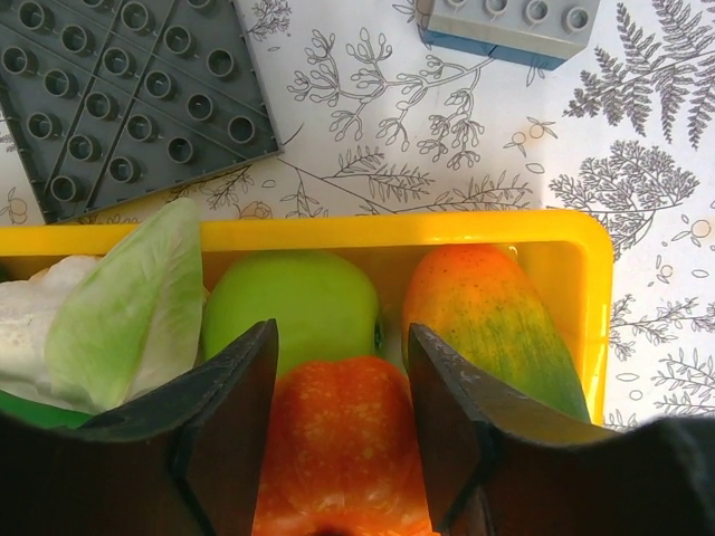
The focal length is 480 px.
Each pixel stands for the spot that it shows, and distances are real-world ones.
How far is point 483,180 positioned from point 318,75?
9.6 cm

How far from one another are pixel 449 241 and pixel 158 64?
16.5cm

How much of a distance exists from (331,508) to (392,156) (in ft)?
0.550

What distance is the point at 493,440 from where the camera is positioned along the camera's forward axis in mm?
66

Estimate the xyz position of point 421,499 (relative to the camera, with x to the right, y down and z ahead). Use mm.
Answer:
(17, 63, 129)

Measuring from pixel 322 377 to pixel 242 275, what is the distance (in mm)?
67

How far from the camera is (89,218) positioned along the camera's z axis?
0.249 m

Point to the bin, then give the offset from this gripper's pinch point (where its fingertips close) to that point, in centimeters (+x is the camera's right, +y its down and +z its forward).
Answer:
(454, 232), offset (4.1, -3.4, 3.3)

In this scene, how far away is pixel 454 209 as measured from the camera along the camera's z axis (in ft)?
0.796

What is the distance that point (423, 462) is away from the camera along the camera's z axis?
0.121 metres

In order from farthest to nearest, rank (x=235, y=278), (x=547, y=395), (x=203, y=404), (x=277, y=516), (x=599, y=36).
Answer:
(x=599, y=36)
(x=235, y=278)
(x=547, y=395)
(x=277, y=516)
(x=203, y=404)

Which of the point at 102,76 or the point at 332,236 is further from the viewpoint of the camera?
the point at 102,76

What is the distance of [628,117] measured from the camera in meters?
0.232

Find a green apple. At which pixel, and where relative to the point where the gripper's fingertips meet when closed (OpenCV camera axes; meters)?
[292,306], offset (-0.019, -0.006, 0.029)

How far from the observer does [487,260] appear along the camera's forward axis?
188mm

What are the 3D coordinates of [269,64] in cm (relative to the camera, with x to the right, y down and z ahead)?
(-4.3, -10.0, 23.5)

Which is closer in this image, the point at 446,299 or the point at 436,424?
the point at 436,424

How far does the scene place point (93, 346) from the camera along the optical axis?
0.161 metres

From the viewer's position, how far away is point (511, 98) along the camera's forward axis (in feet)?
0.765

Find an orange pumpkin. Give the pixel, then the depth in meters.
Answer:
[340,447], 0.126 meters

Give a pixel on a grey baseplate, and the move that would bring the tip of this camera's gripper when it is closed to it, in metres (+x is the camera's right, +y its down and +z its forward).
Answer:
(124, 95), offset (-0.110, -0.105, 0.084)
